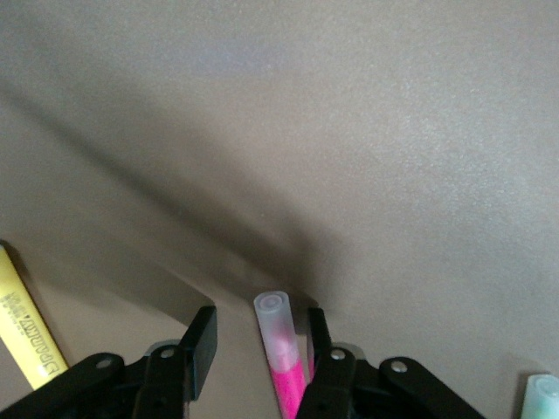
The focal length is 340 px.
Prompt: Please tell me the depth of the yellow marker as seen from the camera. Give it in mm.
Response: 150 mm, roughly.

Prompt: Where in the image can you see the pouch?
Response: I can't spot any pouch.

